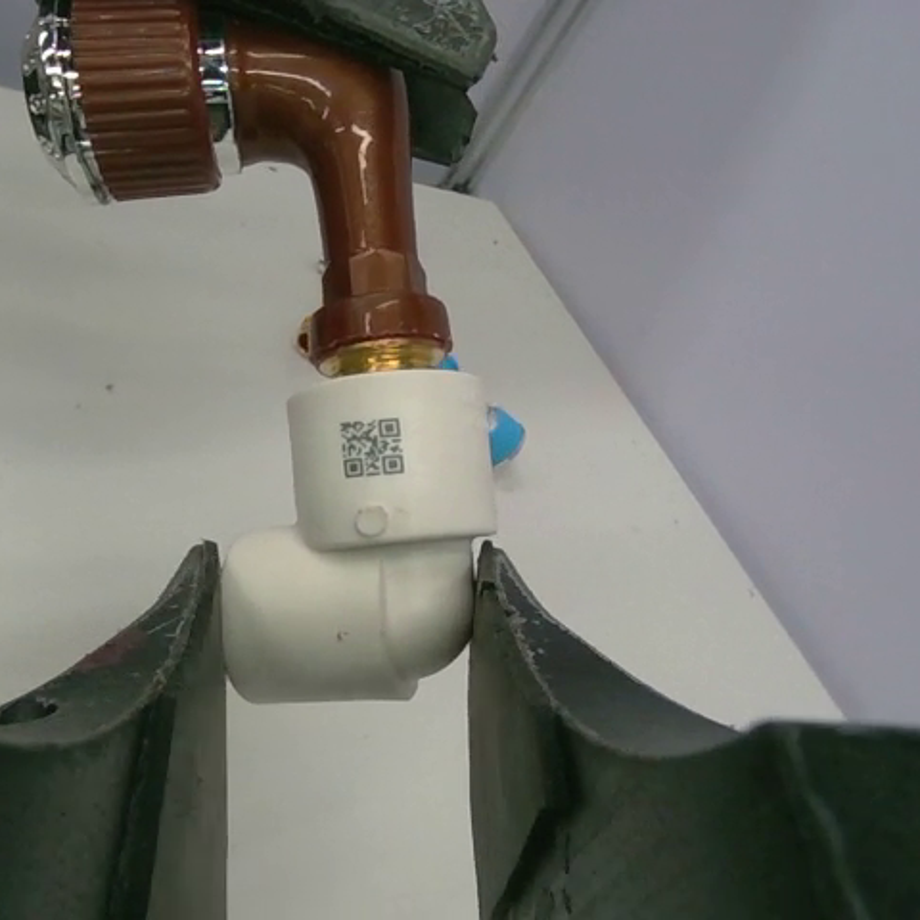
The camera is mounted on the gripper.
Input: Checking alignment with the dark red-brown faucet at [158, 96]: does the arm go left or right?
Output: left
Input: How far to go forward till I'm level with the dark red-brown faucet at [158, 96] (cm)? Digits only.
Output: 5.5
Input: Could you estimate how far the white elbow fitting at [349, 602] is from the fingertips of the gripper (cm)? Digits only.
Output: 2.2
